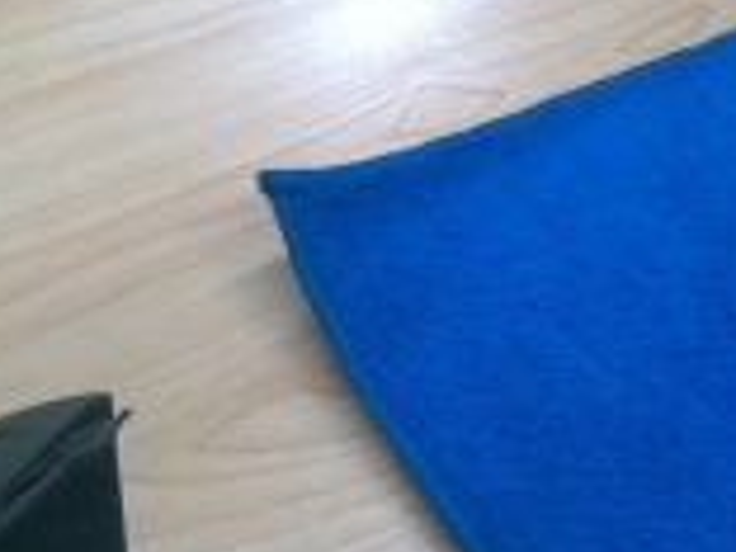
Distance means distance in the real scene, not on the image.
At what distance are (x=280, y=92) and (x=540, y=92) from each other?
0.06 metres

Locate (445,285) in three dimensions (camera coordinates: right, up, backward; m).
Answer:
(0.016, -0.002, -0.211)

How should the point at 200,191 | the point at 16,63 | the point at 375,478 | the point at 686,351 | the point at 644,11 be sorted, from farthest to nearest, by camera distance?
the point at 644,11, the point at 16,63, the point at 200,191, the point at 686,351, the point at 375,478

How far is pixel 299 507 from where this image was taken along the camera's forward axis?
17.9 centimetres

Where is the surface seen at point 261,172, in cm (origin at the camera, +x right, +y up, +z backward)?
(-2.2, 2.1, -21.9)

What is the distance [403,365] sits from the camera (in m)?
0.20

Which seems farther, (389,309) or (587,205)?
(587,205)

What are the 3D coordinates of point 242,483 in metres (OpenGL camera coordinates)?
(-0.022, -0.037, -0.181)

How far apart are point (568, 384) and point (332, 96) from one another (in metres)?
0.09

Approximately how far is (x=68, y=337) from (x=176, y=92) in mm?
73

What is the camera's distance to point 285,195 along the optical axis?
0.22 metres

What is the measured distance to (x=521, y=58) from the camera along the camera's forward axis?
0.26m

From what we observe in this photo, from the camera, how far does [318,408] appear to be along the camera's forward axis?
19.2 centimetres

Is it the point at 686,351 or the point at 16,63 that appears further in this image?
the point at 16,63

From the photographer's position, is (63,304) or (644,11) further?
(644,11)

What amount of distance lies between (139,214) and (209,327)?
0.03 metres

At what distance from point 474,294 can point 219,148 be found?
0.07 m

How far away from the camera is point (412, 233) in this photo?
0.22m

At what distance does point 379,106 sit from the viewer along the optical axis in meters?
0.25

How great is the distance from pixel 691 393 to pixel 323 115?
0.11m

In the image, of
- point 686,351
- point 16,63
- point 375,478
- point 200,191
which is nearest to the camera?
point 375,478

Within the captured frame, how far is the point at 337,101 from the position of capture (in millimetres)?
248

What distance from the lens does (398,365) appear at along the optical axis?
19.7 centimetres
